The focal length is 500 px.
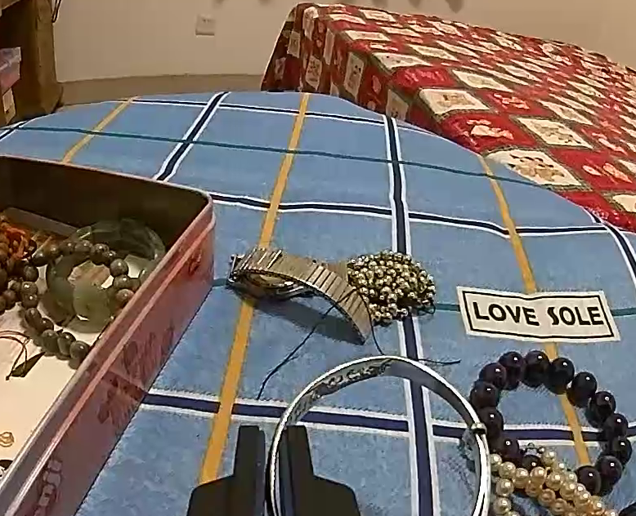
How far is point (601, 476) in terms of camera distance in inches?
6.73

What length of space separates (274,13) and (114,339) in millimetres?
2221

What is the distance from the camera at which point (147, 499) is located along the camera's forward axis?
0.15m

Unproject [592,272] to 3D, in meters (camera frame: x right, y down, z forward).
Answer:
(0.173, 0.005, 0.283)

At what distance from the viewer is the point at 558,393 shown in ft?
0.72

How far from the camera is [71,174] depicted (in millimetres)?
243

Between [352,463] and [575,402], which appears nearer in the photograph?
[352,463]

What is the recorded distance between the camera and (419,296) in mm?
254

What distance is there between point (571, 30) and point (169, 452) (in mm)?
2907

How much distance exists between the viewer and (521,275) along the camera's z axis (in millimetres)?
285

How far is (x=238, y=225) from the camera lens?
292mm

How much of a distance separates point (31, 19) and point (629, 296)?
6.217ft

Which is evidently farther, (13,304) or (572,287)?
(572,287)

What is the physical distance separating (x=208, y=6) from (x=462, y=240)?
2065 millimetres

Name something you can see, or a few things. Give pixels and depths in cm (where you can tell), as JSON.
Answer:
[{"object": "blue plaid cloth", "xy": [343, 174], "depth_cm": 35.5}, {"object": "metal watch", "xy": [302, 280], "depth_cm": 22.7}, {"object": "dark purple bead bracelet", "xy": [556, 411]}, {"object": "grey bead bracelet", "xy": [53, 321]}, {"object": "silver bangle", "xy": [478, 442]}, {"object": "open pink tin", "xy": [131, 370], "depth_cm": 16.9}]

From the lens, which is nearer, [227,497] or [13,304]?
[227,497]

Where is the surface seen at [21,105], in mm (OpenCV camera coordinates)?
(-1125, -627, 1653)

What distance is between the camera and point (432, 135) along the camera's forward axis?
44.0 centimetres
